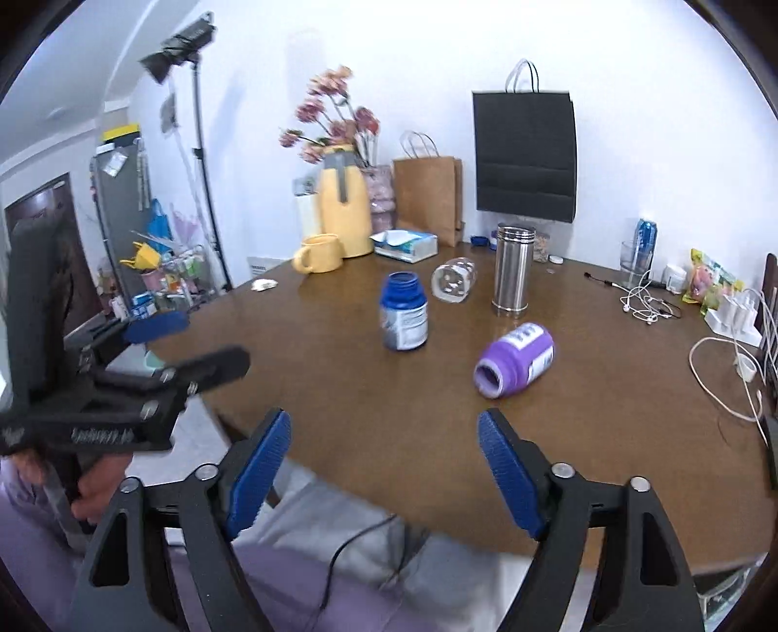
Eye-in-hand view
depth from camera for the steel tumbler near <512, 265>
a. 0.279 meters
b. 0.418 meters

b

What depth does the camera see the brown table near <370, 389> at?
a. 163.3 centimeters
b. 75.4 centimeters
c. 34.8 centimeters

c

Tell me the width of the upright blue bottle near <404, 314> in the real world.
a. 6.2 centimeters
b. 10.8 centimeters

a

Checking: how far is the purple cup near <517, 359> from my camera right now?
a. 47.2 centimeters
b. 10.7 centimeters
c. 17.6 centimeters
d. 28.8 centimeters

d

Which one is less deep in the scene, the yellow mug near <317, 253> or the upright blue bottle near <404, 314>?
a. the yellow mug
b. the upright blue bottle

b

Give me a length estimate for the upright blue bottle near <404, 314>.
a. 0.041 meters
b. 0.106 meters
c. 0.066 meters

b

